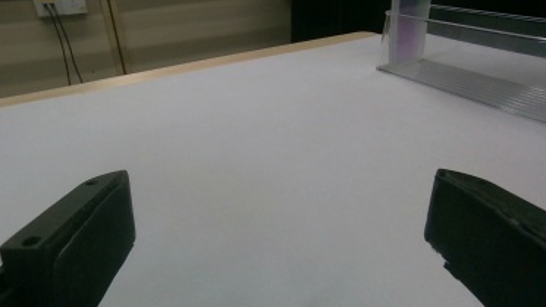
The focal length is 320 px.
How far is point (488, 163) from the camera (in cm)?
25.5
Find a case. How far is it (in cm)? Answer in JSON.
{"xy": [413, 24], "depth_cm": 37.6}
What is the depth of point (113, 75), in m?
1.45
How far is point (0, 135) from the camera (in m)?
0.29
